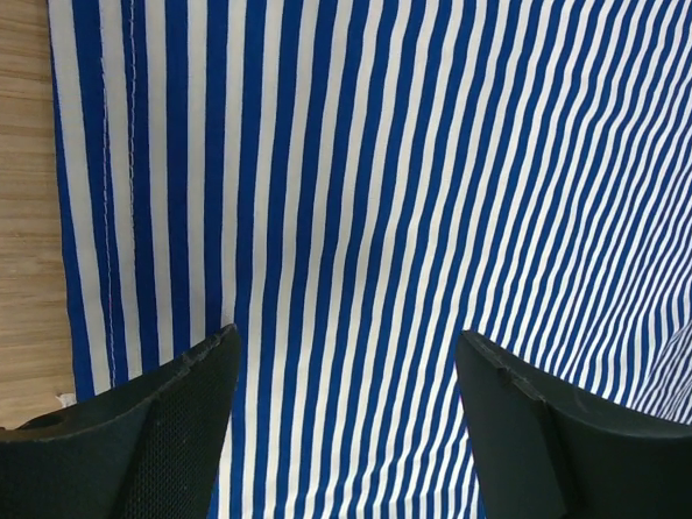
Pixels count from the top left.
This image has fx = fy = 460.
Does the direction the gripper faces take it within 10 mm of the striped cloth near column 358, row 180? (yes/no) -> no
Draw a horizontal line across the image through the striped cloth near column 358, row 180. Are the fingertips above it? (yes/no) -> No.
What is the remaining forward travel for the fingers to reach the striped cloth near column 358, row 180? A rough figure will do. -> 0.04 m.
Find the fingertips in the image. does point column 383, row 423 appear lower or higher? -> Lower.
